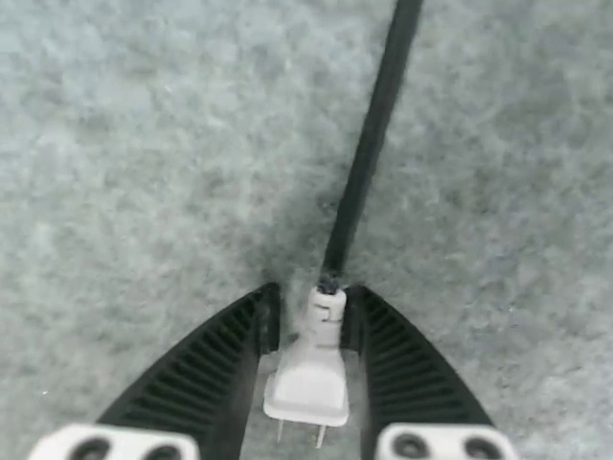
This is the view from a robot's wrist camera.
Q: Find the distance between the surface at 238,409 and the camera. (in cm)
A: 9.3 centimeters
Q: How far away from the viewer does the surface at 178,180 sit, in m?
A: 0.110 meters
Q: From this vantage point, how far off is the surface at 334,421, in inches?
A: 4.4 inches
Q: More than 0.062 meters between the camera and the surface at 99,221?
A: yep
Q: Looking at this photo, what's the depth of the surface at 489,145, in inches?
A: 4.3 inches
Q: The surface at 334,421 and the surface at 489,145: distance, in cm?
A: 8.1 centimeters
